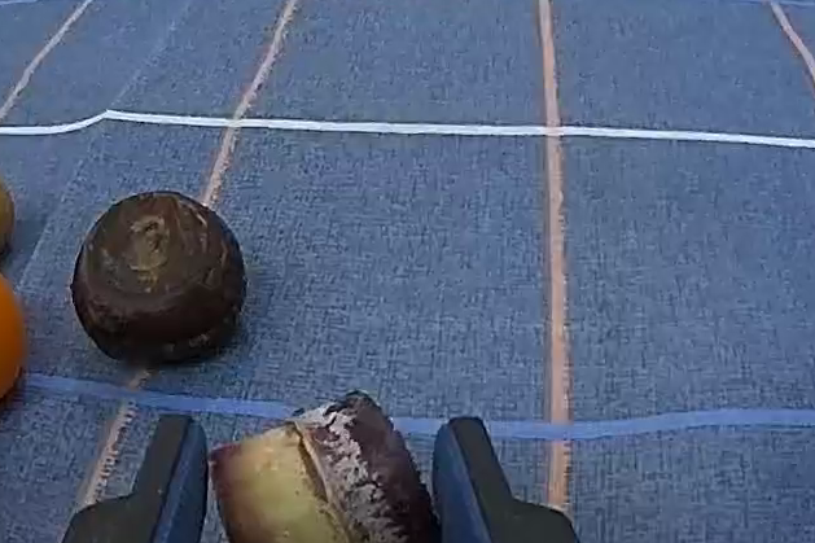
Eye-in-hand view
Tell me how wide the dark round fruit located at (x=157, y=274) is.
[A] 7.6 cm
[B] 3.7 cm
B
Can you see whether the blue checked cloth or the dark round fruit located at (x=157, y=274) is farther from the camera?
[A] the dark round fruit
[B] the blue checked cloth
B
